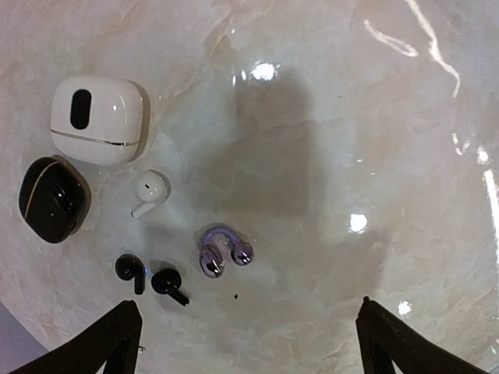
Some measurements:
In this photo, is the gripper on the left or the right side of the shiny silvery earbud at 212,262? right
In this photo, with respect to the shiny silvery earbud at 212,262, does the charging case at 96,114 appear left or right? left
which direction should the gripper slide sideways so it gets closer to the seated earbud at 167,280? left
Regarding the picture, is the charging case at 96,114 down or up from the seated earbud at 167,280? up
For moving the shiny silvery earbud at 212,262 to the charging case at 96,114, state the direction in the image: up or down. up
